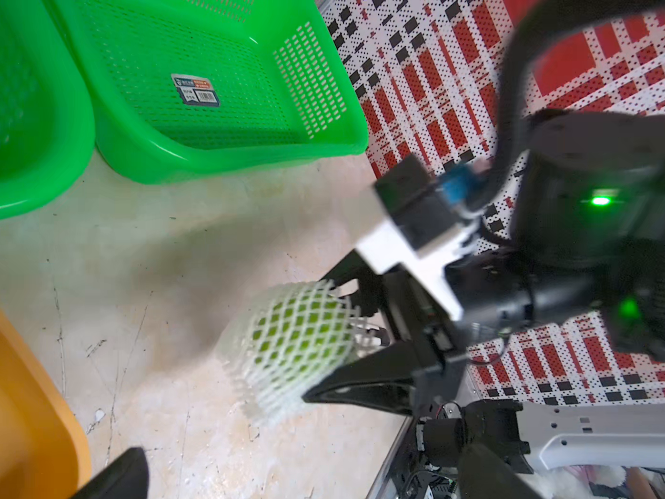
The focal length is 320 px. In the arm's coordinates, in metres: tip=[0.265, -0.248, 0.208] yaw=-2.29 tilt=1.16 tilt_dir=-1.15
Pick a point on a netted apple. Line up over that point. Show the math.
Netted apple: pixel (297, 332)
Going straight down, the gripper lands at: (104, 471)
Error right in the picture ≈ 0.057 m
Error up in the picture ≈ 0.073 m
Picture right, in the arm's axes = (cos(yaw), sin(yaw)) = (cos(-2.29), sin(-2.29)) = (-0.659, -0.752)
Picture up, in the arm's axes = (-sin(yaw), cos(yaw)) = (0.752, -0.659)
Move = error right × picture right + error up × picture up = 0.057 × (-0.659, -0.752) + 0.073 × (0.752, -0.659) = (0.017, -0.091) m
Target = tip + move = (0.265, -0.248) + (0.017, -0.091) = (0.282, -0.339) m
Length of the move = √(0.017² + (-0.091)²) = 0.093 m
Already lined up (within 0.02 m)? 0.093 ≥ 0.02, so no
